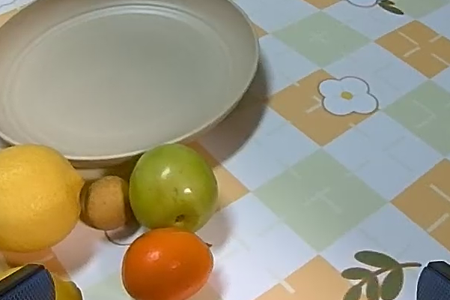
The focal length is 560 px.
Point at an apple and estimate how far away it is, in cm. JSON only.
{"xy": [171, 182], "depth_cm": 27.9}
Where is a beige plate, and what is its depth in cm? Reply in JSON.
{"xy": [117, 67], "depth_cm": 39.4}
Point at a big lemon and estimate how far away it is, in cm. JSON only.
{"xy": [22, 196], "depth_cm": 26.1}
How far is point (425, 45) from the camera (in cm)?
42.4
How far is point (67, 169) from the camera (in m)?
0.280
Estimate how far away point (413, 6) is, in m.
0.463
